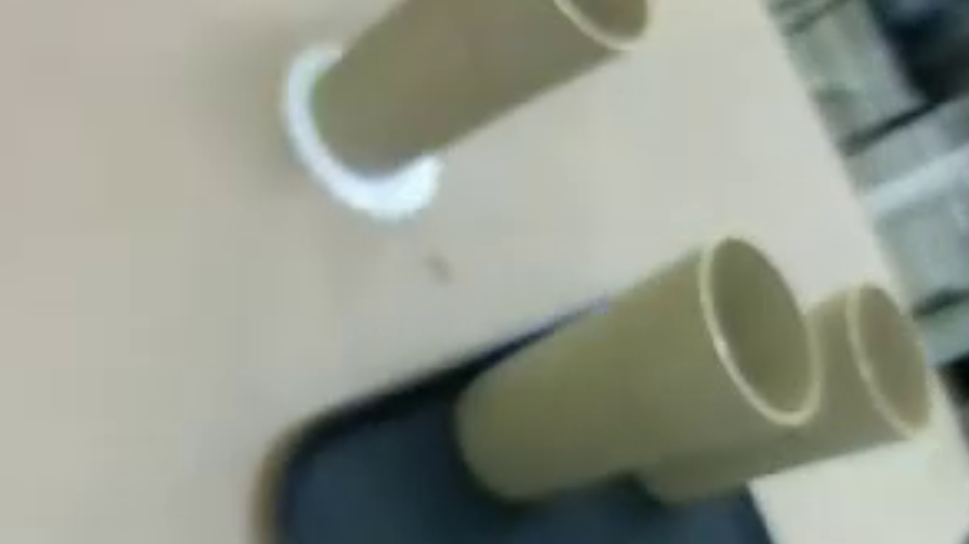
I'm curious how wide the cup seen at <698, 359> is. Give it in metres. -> Best guess: 0.073 metres.
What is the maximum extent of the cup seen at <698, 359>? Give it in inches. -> That's around 6.6 inches.
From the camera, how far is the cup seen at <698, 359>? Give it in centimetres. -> Depth: 48.0 centimetres.
